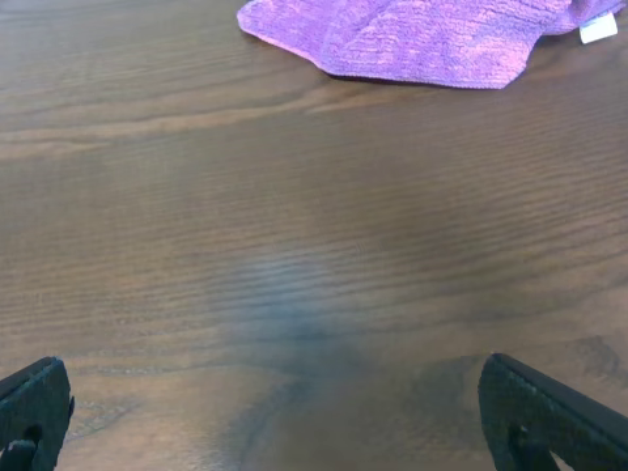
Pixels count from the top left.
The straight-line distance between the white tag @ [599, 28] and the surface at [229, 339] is 13.3 inches.
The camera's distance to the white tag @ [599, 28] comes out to 12.8 inches.
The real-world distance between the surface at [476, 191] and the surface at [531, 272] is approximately 2.2 inches.
